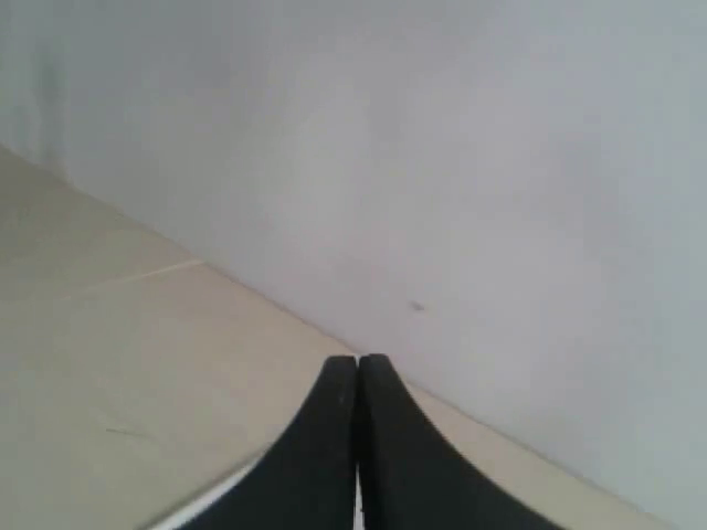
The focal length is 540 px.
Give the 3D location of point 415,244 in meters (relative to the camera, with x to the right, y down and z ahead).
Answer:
(0.086, 0.001, 0.731)

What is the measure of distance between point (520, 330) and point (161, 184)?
0.747 m

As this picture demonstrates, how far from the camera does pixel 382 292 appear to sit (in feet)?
2.595

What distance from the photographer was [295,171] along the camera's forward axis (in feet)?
2.757

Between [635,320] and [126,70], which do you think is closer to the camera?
[635,320]

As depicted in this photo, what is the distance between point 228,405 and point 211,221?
0.409 m

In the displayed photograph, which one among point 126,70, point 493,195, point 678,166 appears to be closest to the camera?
point 678,166

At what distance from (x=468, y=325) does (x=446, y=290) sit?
0.052 m

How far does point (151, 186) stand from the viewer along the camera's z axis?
1103 millimetres

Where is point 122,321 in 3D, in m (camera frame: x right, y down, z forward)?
(-0.354, 0.121, 0.845)

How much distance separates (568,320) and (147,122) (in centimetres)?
83.5

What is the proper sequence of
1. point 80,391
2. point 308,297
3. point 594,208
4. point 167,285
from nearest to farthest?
point 594,208
point 80,391
point 308,297
point 167,285

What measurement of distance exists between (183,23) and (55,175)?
2.145ft

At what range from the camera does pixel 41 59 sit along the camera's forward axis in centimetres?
125.9

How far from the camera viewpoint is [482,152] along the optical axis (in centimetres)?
63.9

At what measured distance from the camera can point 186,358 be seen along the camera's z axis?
0.780 meters

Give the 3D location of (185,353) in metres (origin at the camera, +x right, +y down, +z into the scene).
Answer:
(-0.241, 0.160, 0.790)

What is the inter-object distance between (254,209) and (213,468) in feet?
1.456

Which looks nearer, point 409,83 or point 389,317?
point 409,83

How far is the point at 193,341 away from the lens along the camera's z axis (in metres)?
0.820

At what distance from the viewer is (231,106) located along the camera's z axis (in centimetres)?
89.1

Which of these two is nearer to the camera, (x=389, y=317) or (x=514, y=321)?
(x=514, y=321)

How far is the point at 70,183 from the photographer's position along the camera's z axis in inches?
51.42
